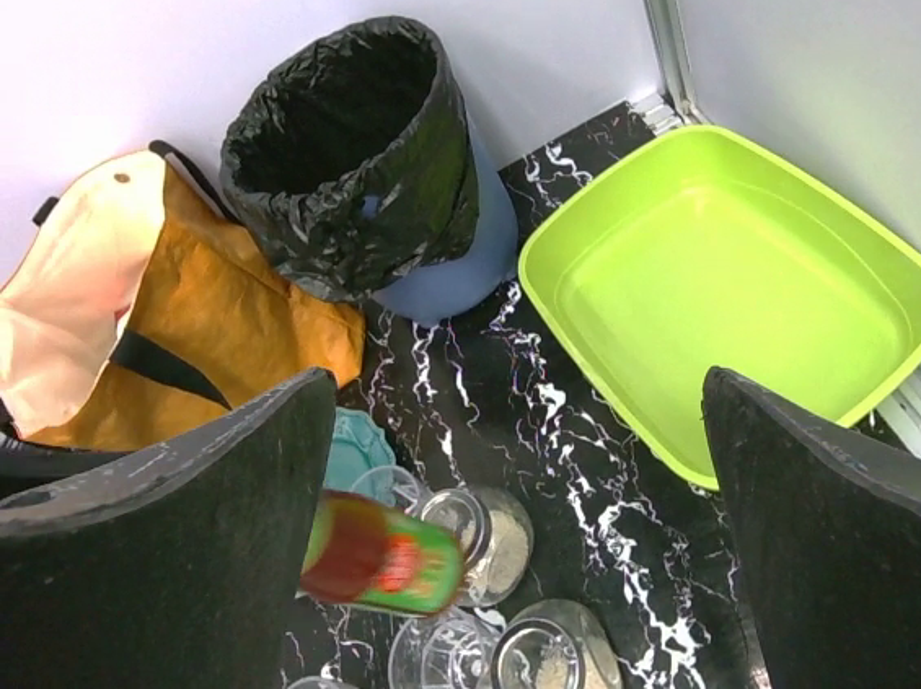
To get the lime-green tray located at 705,256 centred in the shot as soon as possible, should the camera turn right or left?
[A] right
[B] left
Answer: [A] right
In a selfie-style mirrored version of this photo, is the lime-green tray located at 705,256 on the right side?
[A] yes
[B] no
Answer: [B] no
